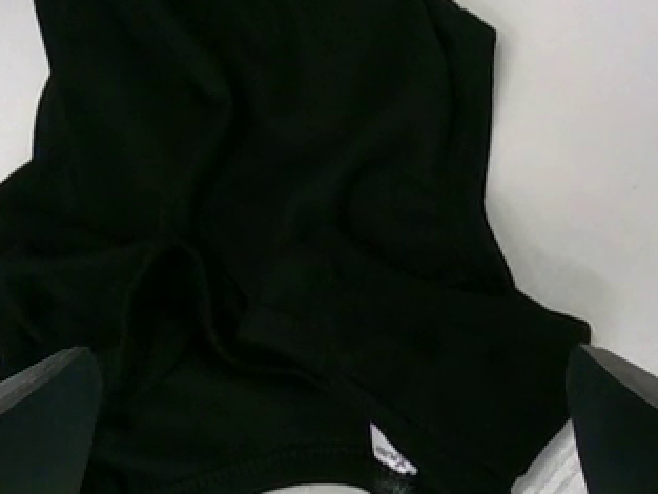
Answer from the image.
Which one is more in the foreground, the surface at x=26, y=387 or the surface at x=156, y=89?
the surface at x=26, y=387
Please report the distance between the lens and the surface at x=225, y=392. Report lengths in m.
0.289 metres
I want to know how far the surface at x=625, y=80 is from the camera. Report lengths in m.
0.297 metres
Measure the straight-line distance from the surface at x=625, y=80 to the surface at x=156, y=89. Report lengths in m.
0.181 metres
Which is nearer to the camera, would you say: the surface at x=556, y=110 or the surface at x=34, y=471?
the surface at x=34, y=471
